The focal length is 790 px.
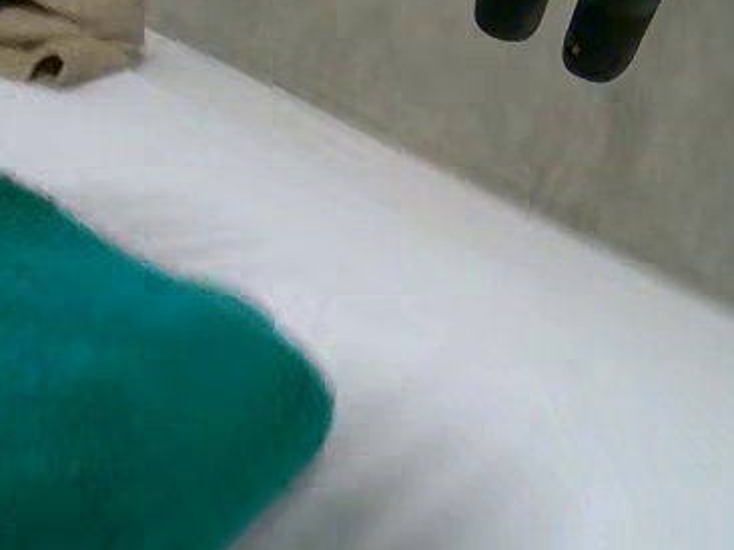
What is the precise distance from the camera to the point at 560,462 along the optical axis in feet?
1.152

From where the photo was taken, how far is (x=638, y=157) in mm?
642

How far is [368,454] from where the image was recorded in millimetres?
300

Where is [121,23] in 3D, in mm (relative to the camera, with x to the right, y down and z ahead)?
(-208, -214, 645)

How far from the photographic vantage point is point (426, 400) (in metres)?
0.353

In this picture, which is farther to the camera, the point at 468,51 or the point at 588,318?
the point at 468,51

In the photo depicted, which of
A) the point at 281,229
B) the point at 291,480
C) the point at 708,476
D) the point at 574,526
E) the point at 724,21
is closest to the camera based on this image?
the point at 291,480

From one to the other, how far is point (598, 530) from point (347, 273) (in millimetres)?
191

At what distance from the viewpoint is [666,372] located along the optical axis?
48.8cm

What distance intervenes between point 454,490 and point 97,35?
0.498 metres

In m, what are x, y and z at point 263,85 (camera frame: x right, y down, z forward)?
(-0.107, -0.196, 0.807)

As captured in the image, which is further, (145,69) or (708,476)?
(145,69)

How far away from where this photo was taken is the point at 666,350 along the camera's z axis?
20.44 inches

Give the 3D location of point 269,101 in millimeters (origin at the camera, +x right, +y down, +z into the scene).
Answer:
(-93, -165, 742)

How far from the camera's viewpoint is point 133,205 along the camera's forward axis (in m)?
0.421

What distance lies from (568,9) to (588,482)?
429 millimetres

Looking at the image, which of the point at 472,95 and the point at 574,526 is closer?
the point at 574,526

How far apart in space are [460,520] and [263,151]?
371 millimetres

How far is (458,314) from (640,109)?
0.930ft

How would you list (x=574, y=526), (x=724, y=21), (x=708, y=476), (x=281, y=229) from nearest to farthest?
(x=574, y=526) → (x=708, y=476) → (x=281, y=229) → (x=724, y=21)

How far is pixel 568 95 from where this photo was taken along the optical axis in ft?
2.169

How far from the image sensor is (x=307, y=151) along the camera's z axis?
0.635 m

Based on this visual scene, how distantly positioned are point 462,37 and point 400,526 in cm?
52.0
